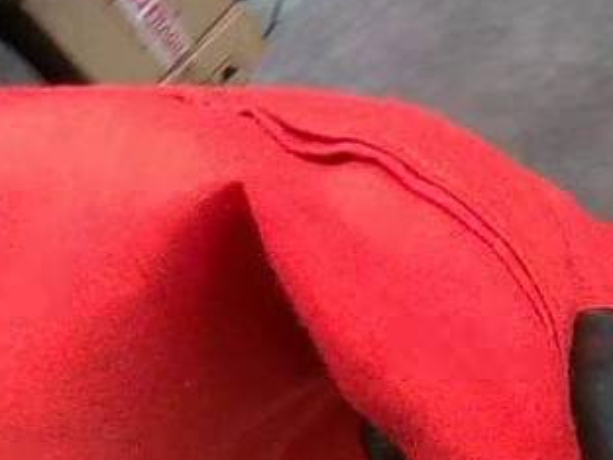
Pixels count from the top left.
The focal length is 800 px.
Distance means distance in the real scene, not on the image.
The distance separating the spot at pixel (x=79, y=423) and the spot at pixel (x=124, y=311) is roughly 15 mm.
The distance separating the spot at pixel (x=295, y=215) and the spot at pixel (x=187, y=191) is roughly 10 mm.
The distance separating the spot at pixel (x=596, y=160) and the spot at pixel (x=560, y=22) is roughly 46 mm.
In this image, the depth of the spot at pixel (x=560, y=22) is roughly 229 mm.
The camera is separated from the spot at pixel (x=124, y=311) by 70 mm.
